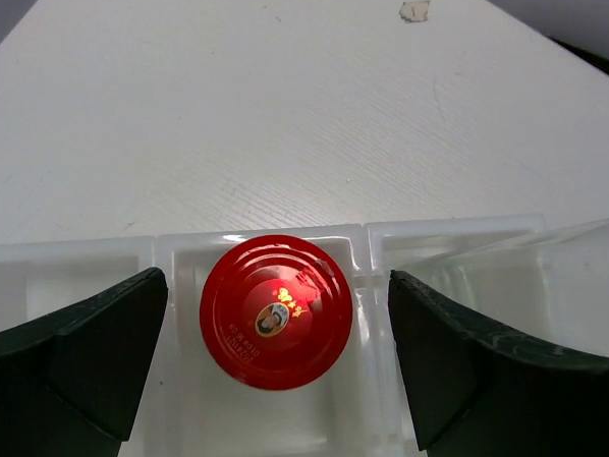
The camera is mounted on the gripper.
Find the depth of the red-lidded jar @ <275, 327>. I need it in centimetres. Round it. Digits only.
Answer:
17
Identify whichever of the compartmented tray @ <74, 262> and the table @ <278, 108> lies farther from the camera.
Answer:
table
Pixel <218, 248> nearer to the lens than pixel <207, 126>? Answer yes or no.
Answer:
Yes
Which is more close to camera, pixel <544, 129> or pixel <523, 284>?
Answer:
pixel <523, 284>
What's the camera depth reading for pixel <357, 90>? I need it in centimetres. Round it. Digits only.
Answer:
34
Give me the depth of pixel <177, 14>. I need it in centimetres. Round it. Digits only.
Answer:
33
How much distance separates the camera from pixel <585, 289>? I need it in centimetres. Round it. Digits only.
Answer:
34
